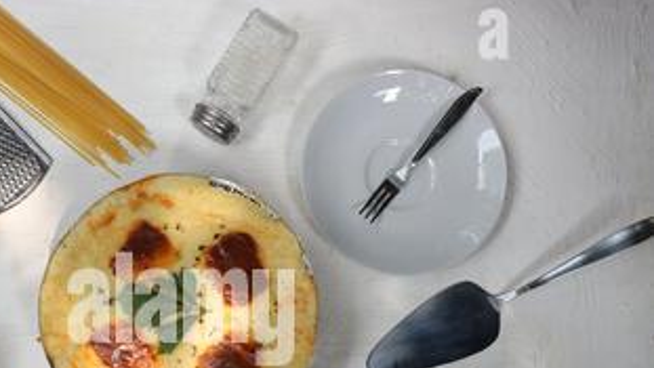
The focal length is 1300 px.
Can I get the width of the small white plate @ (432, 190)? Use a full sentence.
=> The breadth of the small white plate @ (432, 190) is about 14.2 centimetres.
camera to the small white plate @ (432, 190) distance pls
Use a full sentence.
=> The photo places the small white plate @ (432, 190) at a depth of 89.0 centimetres.
